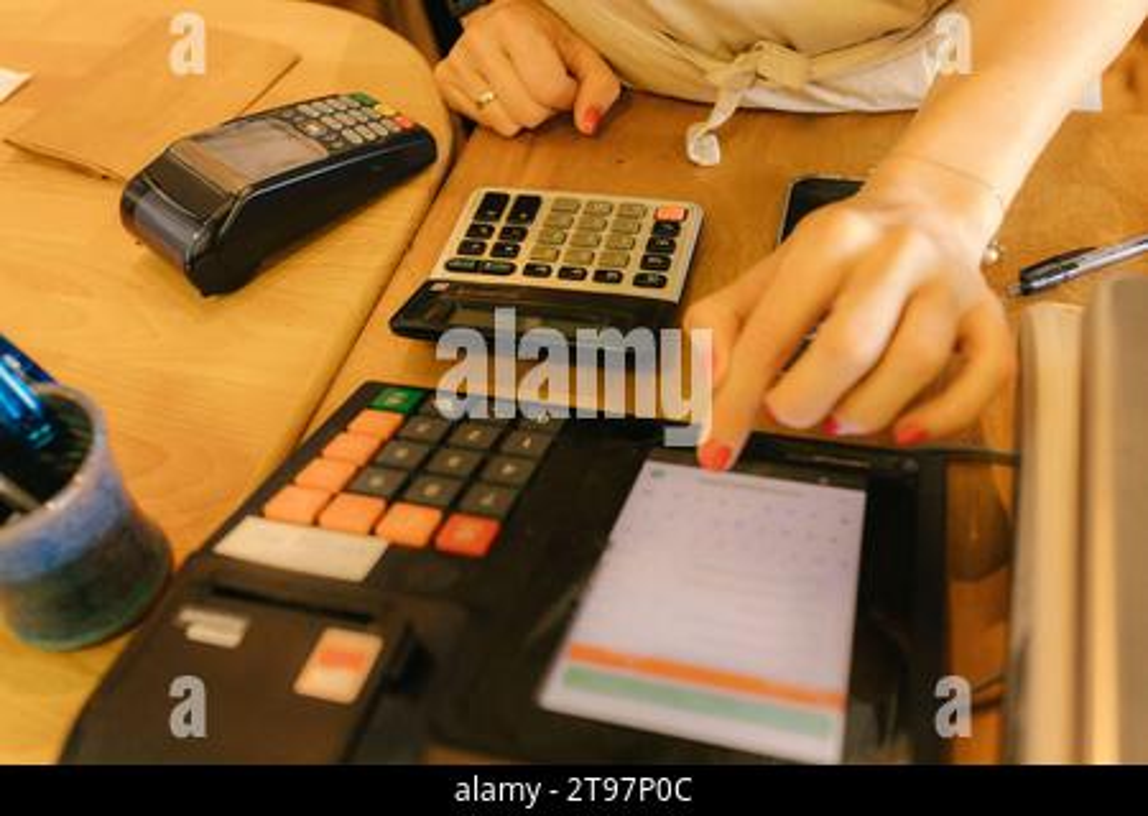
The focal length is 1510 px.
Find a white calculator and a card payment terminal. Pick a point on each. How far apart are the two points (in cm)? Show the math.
White calculator: pixel (557, 263), depth: about 70.1 cm
Card payment terminal: pixel (269, 184), depth: about 73.5 cm
Offset in the image plane: about 14.7 cm
Depth offset = 73.5 - 70.1 = 3.4 cm
Distance = sqrt(offset in the image plane^2 + depth offset^2) = sqrt(14.7^2 + 3.4^2) = 15.1 cm
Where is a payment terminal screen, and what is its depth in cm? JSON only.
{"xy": [720, 615], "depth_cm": 54.5}
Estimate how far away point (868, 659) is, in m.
0.53
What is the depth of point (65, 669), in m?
0.58
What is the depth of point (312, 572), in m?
0.58
